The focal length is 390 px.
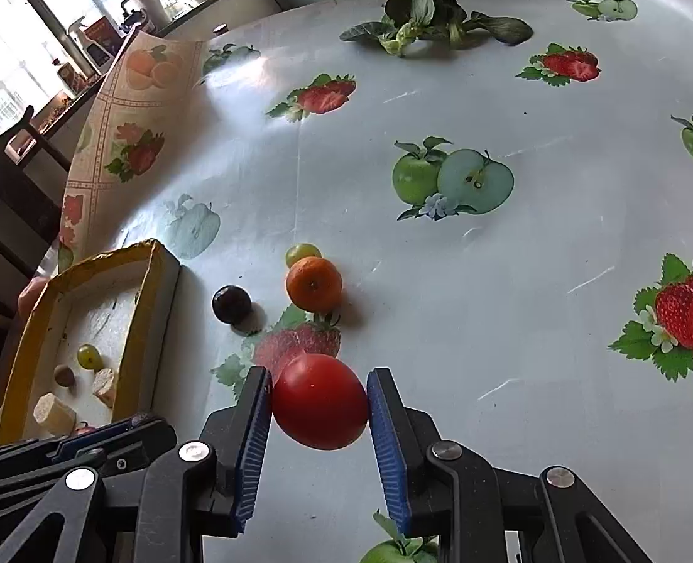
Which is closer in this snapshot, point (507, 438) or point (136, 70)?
point (507, 438)

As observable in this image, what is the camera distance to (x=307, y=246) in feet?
0.888

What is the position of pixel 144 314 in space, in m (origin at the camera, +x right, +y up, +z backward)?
(-0.157, -0.026, -0.273)

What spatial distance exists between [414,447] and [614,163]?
0.265 metres

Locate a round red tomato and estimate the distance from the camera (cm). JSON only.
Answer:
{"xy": [320, 401], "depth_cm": 11.2}

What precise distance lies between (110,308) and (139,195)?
0.151 metres

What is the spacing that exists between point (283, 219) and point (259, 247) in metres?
0.031

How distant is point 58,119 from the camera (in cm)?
96.0

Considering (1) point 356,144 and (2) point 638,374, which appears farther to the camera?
(1) point 356,144

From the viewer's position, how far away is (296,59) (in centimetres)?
40.9

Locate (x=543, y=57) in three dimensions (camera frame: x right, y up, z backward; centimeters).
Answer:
(20.3, 22.2, -30.4)

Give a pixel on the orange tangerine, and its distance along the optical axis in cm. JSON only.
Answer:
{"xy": [313, 283], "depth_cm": 24.1}

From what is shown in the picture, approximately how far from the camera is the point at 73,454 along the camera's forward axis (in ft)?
0.462

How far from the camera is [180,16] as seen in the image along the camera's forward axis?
1.175m

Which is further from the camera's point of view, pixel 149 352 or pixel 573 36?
pixel 573 36

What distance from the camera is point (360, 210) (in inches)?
11.53

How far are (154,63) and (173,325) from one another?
1.342ft

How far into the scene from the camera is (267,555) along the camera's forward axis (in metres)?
0.170

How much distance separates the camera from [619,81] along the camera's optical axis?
10.10 inches
